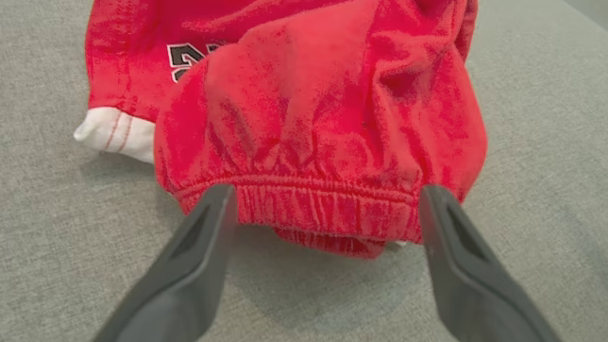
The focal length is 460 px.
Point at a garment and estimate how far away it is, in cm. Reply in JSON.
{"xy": [314, 85], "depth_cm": 15.6}
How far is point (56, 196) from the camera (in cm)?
19.1
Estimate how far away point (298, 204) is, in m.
0.147
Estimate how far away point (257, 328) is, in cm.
18.1
